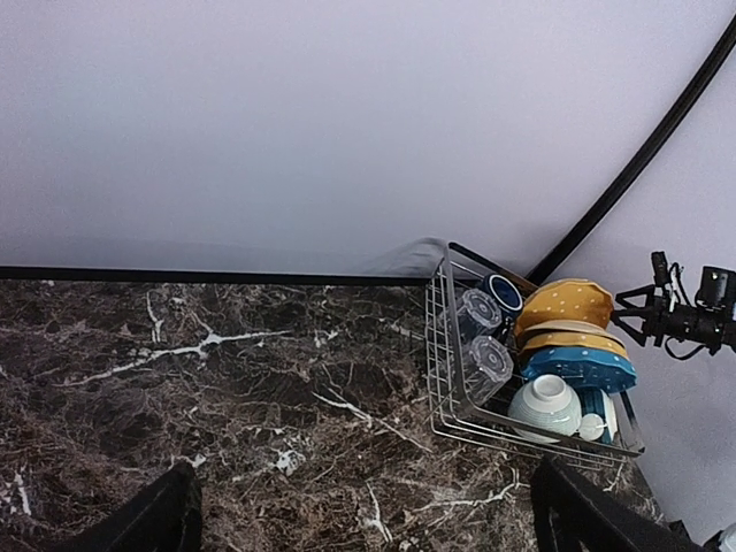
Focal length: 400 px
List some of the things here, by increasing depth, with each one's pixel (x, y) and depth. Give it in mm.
1. metal wire dish rack: [454, 372], 437 mm
2. clear drinking glass: [488, 366], 447 mm
3. white bowl: [546, 403], 469 mm
4. blue bowl: [610, 373], 476 mm
5. yellow bowl: [566, 338], 515 mm
6. clear drinking glass: [478, 314], 515 mm
7. yellow bowl: [553, 326], 553 mm
8. dark blue mug: [508, 298], 585 mm
9. yellow bowl: [567, 299], 614 mm

